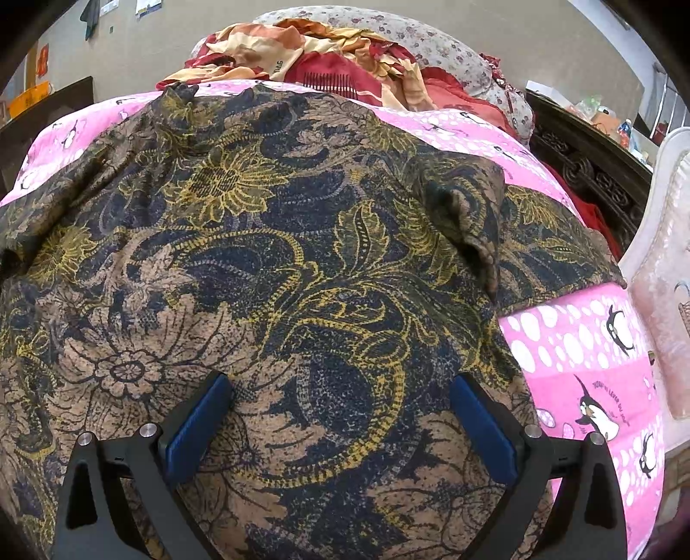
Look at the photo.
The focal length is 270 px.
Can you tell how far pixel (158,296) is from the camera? Estimated at 114mm.
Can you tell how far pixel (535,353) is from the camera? Estimated at 137mm.
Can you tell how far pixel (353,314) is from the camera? Estimated at 123mm.
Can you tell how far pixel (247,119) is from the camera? Estimated at 187mm.
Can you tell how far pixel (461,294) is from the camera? Estimated at 138mm.
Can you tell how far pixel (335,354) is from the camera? Estimated at 109mm.
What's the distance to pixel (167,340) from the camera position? Looks like 102mm.
